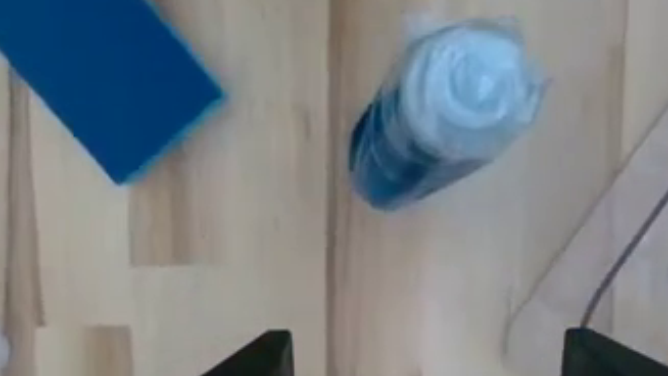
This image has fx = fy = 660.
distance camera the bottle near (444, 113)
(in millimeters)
Close to 148 millimeters.

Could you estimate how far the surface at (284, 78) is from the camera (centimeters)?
Roughly 31.1 centimeters.

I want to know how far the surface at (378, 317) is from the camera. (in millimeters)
312 millimeters or so.

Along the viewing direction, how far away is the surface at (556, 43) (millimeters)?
308 millimeters from the camera.

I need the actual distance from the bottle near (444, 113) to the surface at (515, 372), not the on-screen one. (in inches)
Looks like 8.0 inches.

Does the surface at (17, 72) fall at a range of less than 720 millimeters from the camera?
Yes.

